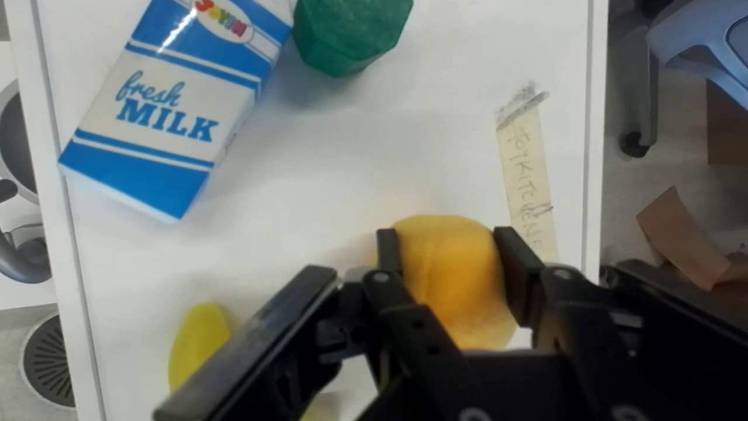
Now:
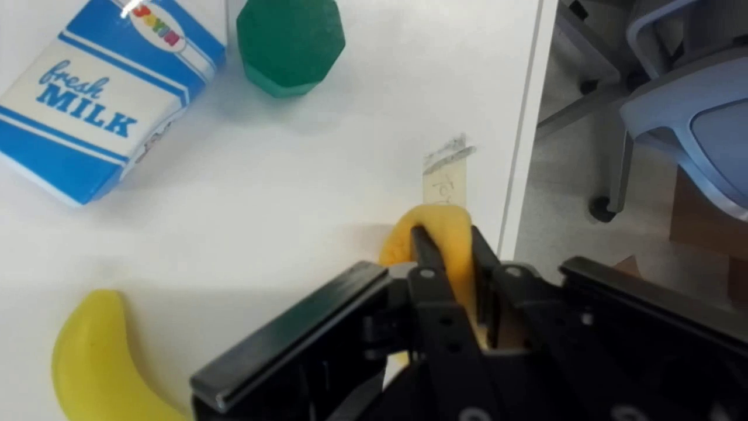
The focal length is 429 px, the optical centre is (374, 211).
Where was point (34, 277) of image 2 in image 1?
[131, 303]
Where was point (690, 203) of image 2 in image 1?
[726, 120]
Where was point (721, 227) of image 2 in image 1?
out of view
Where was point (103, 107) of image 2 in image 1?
[183, 114]
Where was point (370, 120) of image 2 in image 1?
[433, 83]
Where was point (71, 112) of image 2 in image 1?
[153, 125]
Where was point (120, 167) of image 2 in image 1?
[208, 174]
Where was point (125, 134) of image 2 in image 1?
[208, 139]
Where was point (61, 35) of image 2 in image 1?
[128, 45]
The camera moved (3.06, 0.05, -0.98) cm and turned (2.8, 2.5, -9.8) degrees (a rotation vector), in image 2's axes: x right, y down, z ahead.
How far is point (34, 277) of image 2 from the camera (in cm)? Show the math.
In image 1: (131, 303)
Lens distortion: small
With the camera's turn undone = (131, 303) rotated by (-2.8, -2.5, 9.8) degrees = (89, 282)
Parallax in x = 89 − 34 = 55 px
Pixels from centre = 89 − 374 = -285 px
Depth = (focal length × move right − pixels from centre × move ahead) ÷ parallax = (429 × 3.06 − (-285) × (-0.98)) ÷ 55 = (1312.74 − 279.3) ÷ 55 = 1033.44 ÷ 55 = 18.8 cm
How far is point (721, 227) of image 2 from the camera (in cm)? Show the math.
In image 1: out of view, so can't triangulate
Depth by eye ≈ 136.0 cm
